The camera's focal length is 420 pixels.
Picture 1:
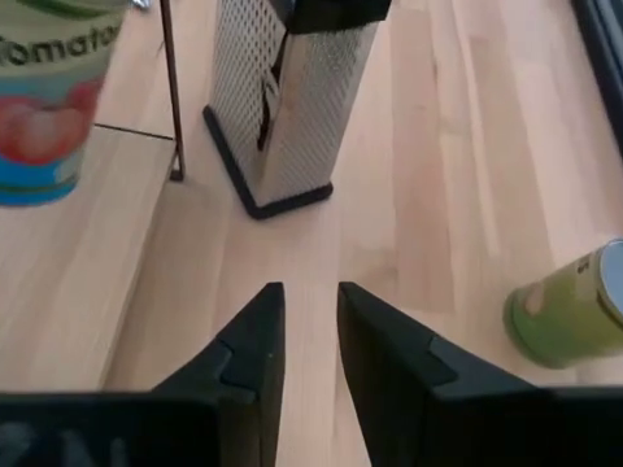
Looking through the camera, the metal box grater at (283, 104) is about 0.245 meters away.
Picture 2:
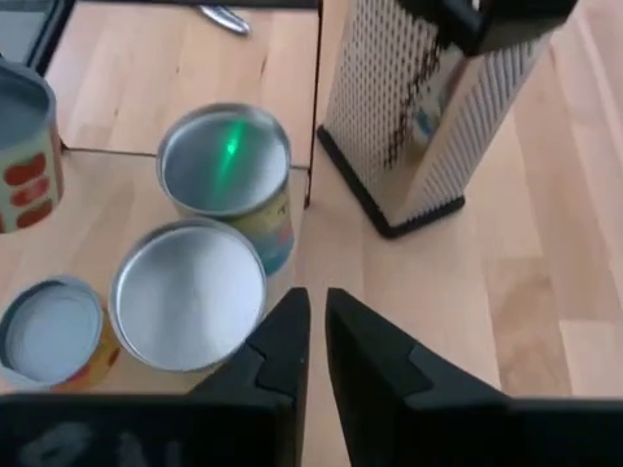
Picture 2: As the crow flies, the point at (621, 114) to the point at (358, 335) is 0.450 meters.
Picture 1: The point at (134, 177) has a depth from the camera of 0.295 meters.
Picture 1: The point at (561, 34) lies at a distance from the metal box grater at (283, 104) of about 0.456 meters.
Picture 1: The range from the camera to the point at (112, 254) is 0.268 meters.
